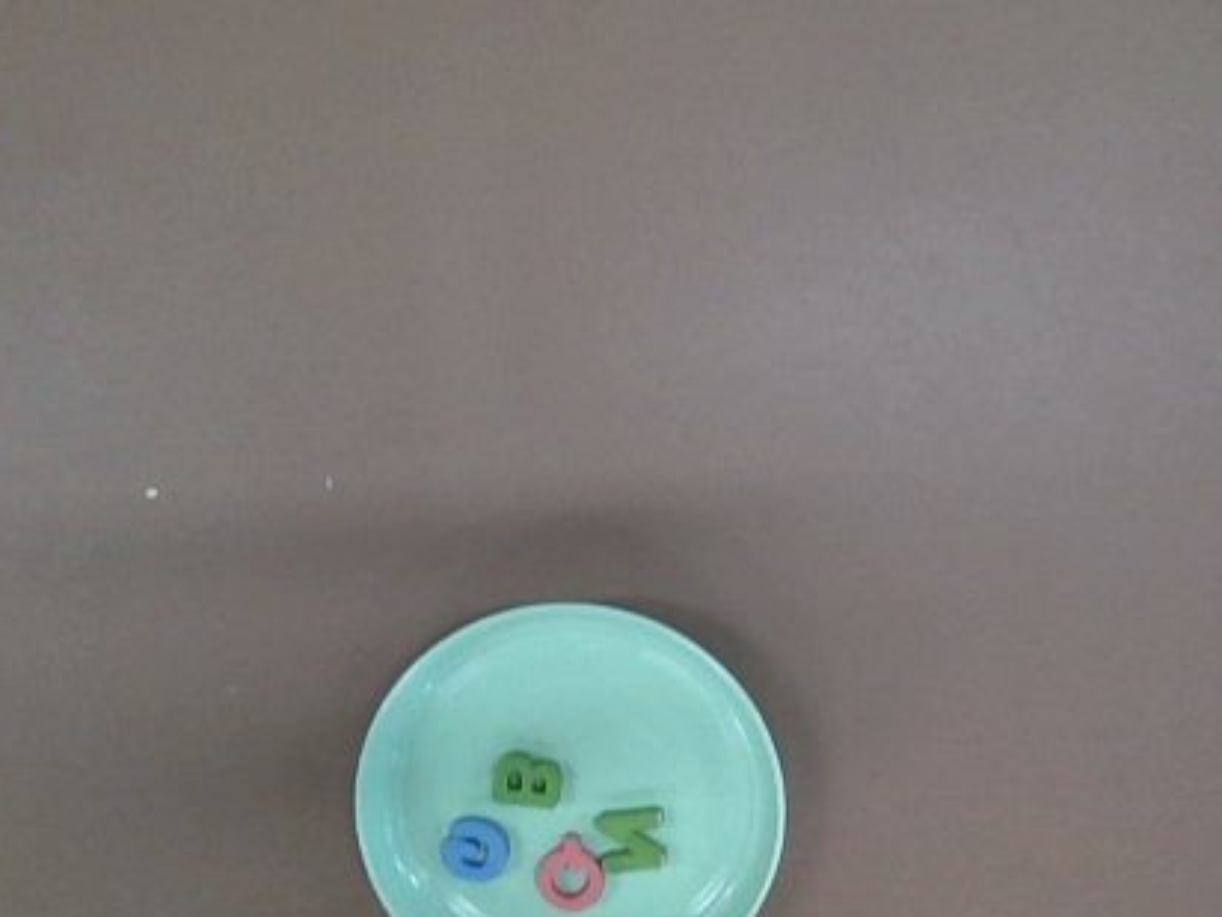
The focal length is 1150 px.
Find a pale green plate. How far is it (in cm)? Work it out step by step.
Location: (603, 692)
Opposite edges: (357, 807), (784, 807)
Size in pixels = 784 − 357 = 427 px
Actual size ≈ 19.8 cm
Depth = focal length × actual size ÷ size in pixels = 1150 × 19.8 ÷ 427 = 53.3 cm
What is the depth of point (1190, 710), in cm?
55.5
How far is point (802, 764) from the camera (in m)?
0.556
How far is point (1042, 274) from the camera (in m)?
0.517
